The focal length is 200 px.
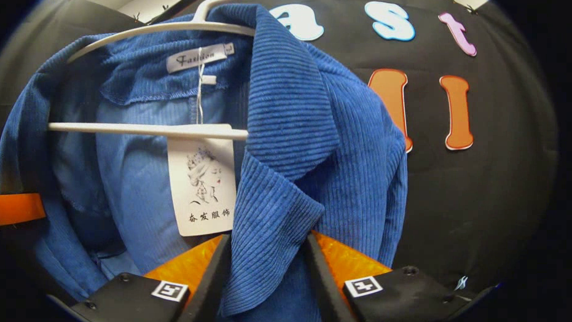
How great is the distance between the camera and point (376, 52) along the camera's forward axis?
0.549 meters

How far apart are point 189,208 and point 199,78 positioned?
0.329ft

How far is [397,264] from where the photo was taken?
25.48 inches

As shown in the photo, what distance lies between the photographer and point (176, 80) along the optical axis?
0.114m

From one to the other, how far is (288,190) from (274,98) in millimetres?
55

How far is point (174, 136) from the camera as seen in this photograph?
4.15 inches

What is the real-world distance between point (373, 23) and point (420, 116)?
0.441 m

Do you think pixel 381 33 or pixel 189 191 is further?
pixel 381 33

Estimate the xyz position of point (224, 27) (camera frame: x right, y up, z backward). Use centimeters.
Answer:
(-4.4, 11.6, -11.2)

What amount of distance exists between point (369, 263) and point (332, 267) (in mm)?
20

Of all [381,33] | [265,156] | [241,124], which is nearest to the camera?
[265,156]

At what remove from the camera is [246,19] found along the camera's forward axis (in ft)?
0.376

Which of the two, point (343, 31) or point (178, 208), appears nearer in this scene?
point (178, 208)

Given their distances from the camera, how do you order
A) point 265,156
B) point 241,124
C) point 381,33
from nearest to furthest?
point 265,156 < point 241,124 < point 381,33

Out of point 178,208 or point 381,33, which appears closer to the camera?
point 178,208

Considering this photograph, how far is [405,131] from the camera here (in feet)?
1.876

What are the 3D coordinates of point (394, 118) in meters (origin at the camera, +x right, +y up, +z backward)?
(0.368, 0.154, -0.573)

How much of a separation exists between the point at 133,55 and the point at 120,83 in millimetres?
29

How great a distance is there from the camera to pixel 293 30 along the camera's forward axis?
1.965 ft

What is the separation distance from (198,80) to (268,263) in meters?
0.142

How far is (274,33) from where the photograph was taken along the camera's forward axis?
0.103 meters

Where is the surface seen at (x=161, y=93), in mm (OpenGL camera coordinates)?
(-88, 54, -112)

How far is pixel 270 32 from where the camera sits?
10.2cm
